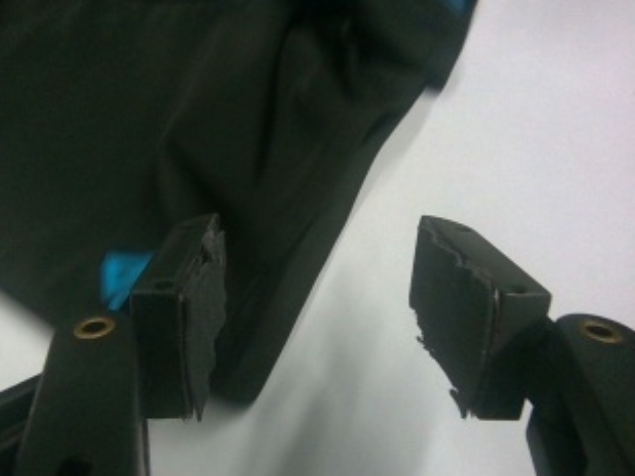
Which is further into the scene, pixel (x=479, y=310) or pixel (x=317, y=290)? -> Pixel (x=317, y=290)
checking depth order, pixel (x=617, y=210) or pixel (x=75, y=355) nearer the camera? -> Pixel (x=75, y=355)
Please compute the straight-line distance between pixel (x=479, y=310) and pixel (x=75, y=355). [cm] -> Roughly 6.5 cm
Find the depth of pixel (x=599, y=259). [cm] -> Roughly 18.5 cm
Estimate how far from the lens pixel (x=159, y=405) is. [cm] -> Roughly 7.3 cm
